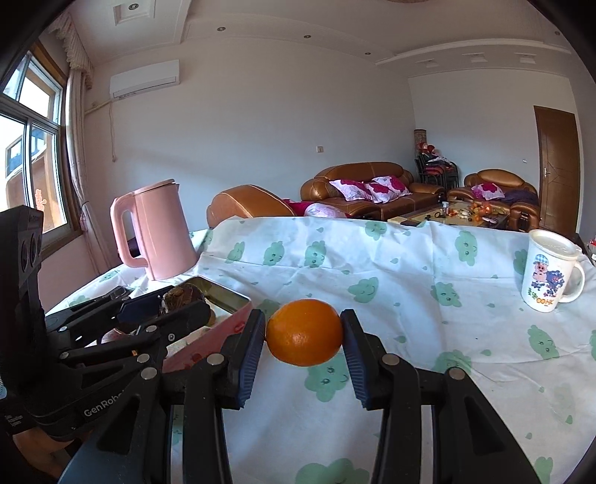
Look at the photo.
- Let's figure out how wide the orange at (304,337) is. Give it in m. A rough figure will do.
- 0.04 m
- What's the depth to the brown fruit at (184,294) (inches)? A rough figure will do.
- 6 in
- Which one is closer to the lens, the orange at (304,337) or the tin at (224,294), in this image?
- the orange
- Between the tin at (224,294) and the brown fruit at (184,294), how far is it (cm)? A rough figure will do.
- 16 cm
